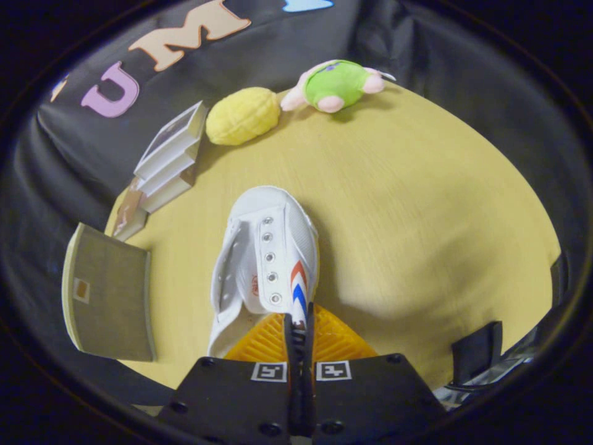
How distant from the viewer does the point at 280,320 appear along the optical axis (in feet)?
0.403

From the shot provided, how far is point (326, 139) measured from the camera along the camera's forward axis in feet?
1.044

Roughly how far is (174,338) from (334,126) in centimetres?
50.5

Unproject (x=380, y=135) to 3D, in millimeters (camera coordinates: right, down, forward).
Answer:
(133, -162, 279)

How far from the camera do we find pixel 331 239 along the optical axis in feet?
0.734

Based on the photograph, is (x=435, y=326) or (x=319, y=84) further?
(x=319, y=84)

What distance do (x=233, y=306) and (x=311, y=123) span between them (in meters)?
0.378

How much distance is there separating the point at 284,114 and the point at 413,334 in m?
0.515

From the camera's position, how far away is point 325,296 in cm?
19.4

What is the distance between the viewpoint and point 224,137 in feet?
1.176

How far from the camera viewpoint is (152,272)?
12.51 inches

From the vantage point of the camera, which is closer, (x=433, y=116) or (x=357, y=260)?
(x=357, y=260)

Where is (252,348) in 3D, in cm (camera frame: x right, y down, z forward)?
(-2.4, 7.9, 8.9)

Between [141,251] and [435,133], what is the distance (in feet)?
1.967

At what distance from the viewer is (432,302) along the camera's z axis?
15.1cm

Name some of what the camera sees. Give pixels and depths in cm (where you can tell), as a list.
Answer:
- yellow plush (242, 115): 32.8 cm
- white canvas shoe (266, 247): 15.7 cm
- wooden table (426, 203): 20.1 cm
- black bracket (475, 352)

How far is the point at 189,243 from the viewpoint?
31.2 centimetres

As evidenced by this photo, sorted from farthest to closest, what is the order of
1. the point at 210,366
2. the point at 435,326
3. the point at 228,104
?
1. the point at 228,104
2. the point at 435,326
3. the point at 210,366
